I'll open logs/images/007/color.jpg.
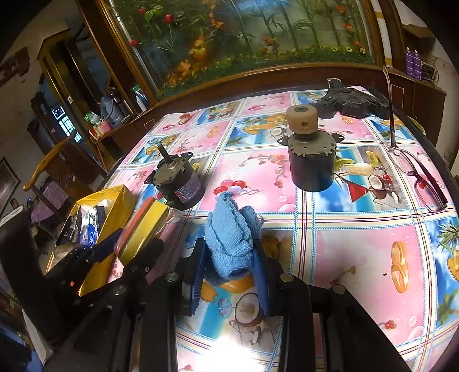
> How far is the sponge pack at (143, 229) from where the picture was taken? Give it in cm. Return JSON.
{"answer_cm": 16.5}
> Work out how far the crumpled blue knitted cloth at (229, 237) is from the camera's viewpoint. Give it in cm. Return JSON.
{"answer_cm": 10.6}
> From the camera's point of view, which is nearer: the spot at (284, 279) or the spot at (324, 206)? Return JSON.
{"answer": "spot at (284, 279)"}
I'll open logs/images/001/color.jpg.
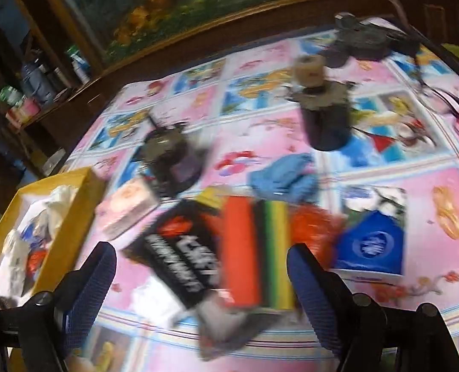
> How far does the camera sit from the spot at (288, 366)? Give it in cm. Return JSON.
{"answer_cm": 14.4}
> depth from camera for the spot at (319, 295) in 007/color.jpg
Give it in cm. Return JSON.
{"answer_cm": 6.5}
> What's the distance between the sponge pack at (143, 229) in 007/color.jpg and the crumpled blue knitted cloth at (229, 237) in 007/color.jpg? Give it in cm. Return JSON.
{"answer_cm": 10.6}
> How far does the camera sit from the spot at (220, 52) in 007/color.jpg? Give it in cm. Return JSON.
{"answer_cm": 92.2}
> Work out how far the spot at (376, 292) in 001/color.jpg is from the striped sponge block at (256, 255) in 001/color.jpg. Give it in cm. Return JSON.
{"answer_cm": 9.6}
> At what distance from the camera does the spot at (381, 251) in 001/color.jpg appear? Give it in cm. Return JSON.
{"answer_cm": 15.2}
